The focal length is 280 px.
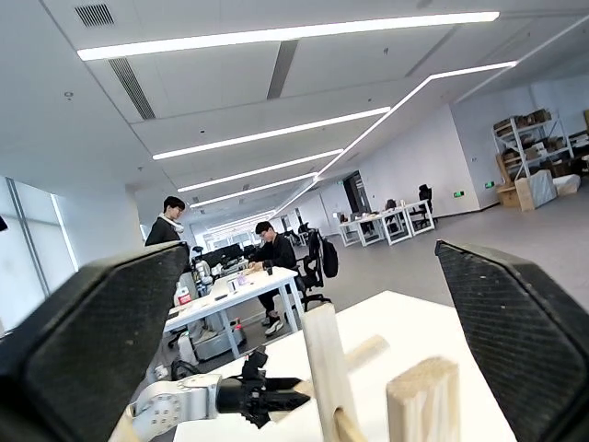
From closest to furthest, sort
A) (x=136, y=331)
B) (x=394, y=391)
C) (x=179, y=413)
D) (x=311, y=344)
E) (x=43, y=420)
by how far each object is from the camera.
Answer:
(x=43, y=420) → (x=136, y=331) → (x=394, y=391) → (x=311, y=344) → (x=179, y=413)

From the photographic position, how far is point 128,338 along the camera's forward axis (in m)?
0.066

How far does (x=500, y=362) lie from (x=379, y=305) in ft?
2.905

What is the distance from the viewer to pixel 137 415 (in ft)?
1.320

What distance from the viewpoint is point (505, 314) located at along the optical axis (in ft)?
0.215

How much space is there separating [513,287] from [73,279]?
0.313ft

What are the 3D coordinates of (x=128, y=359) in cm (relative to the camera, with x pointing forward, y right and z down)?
(6.6, -4.2, 3.0)

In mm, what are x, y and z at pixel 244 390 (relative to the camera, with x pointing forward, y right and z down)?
(436, -96, 245)

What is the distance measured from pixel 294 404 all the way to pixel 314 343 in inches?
8.33

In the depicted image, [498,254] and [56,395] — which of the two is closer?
[56,395]

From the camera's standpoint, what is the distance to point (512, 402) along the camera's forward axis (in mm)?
65

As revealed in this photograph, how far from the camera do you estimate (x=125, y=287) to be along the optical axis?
6.7cm

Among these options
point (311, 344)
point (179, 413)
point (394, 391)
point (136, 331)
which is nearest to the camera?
point (136, 331)

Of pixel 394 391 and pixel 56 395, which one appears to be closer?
pixel 56 395

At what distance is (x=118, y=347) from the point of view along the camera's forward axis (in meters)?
0.063

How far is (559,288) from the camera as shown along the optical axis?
58 millimetres

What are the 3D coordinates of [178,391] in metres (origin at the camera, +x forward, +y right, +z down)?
(0.427, -0.196, 0.241)

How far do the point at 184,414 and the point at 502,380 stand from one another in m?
0.484

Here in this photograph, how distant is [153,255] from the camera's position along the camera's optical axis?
78 millimetres

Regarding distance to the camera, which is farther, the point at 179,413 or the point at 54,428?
the point at 179,413

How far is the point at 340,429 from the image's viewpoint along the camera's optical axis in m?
0.263
